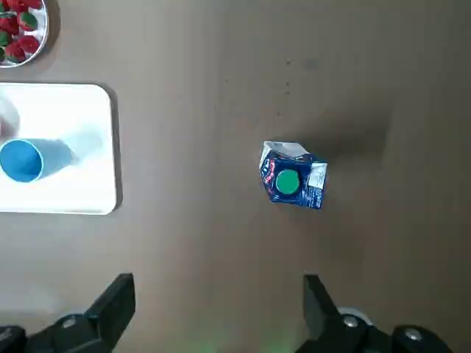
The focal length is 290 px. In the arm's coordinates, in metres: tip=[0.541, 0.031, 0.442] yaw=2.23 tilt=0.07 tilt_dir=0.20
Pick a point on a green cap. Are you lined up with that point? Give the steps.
Green cap: pixel (288, 178)
Spot straight below the gripper: (239, 166)
Offset right in the image ≈ 0.074 m
Offset up in the image ≈ 0.010 m (as if seen from straight overhead; perspective puts the point's pixel below the landing spot)
Image right, in the arm's axes = (cos(yaw), sin(yaw)) = (cos(2.23), sin(2.23)) = (-0.612, 0.790)
Image up, in the arm's axes = (-sin(yaw), cos(yaw)) = (-0.790, -0.612)
Move = offset right × image right + offset up × image up = 0.074 × (-0.612, 0.790) + 0.010 × (-0.790, -0.612) = (-0.053, 0.052) m
Goal = tip + move = (0.541, 0.031) + (-0.053, 0.052) = (0.488, 0.083) m
Length of the move = √((-0.053)² + 0.052²) = 0.074 m
Lined up (within 0.02 m)? 0.074 ≥ 0.02, so no
